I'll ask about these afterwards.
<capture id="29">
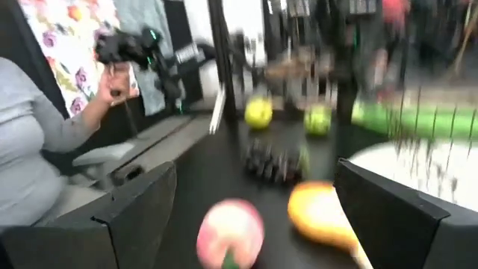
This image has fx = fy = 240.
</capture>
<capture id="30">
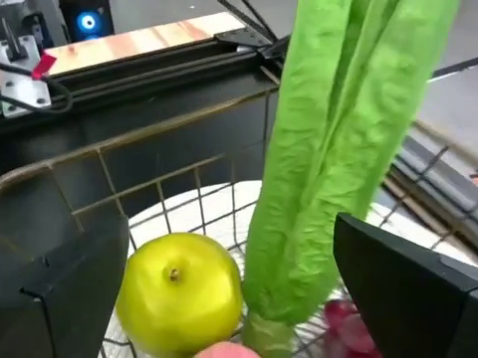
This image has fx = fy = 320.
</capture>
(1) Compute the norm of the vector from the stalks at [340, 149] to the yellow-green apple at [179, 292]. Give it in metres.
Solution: 0.109 meters
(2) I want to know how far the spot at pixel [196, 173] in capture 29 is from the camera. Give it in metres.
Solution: 0.484 meters
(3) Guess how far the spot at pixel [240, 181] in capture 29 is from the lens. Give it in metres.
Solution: 0.435 meters
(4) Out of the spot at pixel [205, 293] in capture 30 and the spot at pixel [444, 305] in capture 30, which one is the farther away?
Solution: the spot at pixel [205, 293] in capture 30
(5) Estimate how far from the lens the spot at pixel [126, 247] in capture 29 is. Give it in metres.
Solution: 0.067 meters
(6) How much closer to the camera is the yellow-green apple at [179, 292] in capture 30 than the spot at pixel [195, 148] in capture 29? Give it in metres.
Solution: 0.429 meters
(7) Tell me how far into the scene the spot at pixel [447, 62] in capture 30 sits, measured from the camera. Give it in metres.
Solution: 2.179 meters
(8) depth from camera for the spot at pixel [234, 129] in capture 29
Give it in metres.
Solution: 0.666 meters
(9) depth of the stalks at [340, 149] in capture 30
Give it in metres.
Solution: 0.164 meters
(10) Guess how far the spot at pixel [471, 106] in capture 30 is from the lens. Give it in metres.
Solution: 1.879 meters
